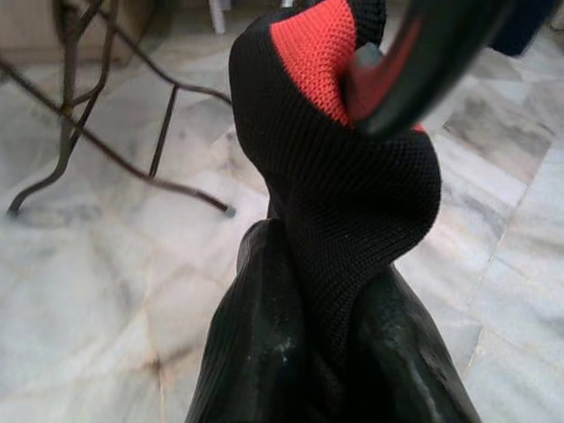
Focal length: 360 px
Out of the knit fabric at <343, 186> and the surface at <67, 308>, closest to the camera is the knit fabric at <343, 186>.
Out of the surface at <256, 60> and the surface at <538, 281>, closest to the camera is the surface at <256, 60>.
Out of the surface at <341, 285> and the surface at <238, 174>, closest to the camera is the surface at <341, 285>.
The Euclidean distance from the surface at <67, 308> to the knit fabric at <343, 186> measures 93 cm.
